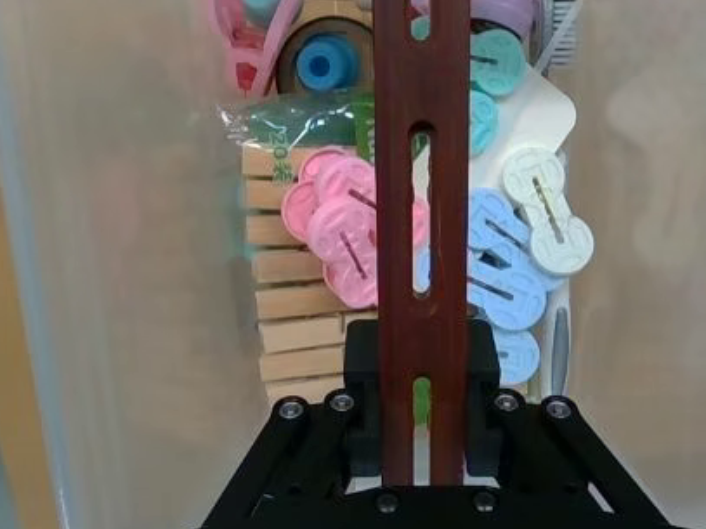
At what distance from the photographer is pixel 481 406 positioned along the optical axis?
0.505ft

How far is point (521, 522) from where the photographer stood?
0.115 meters

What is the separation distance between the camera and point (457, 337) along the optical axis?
0.153m

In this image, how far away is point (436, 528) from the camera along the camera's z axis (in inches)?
4.54

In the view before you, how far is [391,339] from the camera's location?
0.153 meters

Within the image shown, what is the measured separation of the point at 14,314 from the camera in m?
0.362
